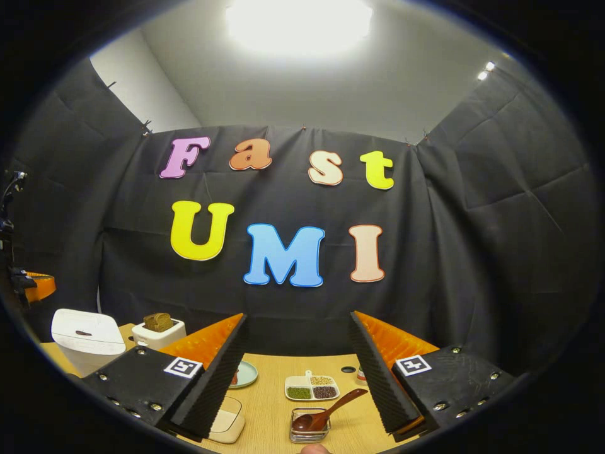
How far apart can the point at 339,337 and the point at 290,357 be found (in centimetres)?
24.8

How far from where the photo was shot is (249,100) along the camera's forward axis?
6.847ft

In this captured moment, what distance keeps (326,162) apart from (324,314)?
88.2 centimetres

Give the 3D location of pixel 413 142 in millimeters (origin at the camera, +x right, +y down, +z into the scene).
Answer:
(894, -764, 1304)

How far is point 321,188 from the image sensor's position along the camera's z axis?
102.1 cm

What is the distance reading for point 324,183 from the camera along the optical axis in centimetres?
102.7

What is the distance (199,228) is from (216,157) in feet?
1.53

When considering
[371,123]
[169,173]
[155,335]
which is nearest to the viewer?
[155,335]

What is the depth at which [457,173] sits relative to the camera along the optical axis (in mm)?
766

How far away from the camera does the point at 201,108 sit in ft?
6.97

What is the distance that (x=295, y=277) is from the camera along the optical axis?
863mm

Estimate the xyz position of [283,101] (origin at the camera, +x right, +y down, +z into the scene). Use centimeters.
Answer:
(-22.5, -183.5, 212.9)

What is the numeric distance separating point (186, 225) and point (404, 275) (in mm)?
1091

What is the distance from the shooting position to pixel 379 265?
2.932 ft

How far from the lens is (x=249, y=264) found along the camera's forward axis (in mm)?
869

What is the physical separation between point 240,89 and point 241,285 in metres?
2.53

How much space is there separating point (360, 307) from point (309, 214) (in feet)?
1.81

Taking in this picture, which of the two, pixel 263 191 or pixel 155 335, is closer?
pixel 155 335

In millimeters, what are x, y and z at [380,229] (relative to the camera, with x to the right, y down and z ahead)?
(385, 12, 948)

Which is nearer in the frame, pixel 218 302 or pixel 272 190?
pixel 218 302

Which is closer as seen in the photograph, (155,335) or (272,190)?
(155,335)

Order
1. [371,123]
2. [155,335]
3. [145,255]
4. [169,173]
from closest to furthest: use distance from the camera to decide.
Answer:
[155,335] → [145,255] → [169,173] → [371,123]

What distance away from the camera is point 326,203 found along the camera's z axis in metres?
0.99
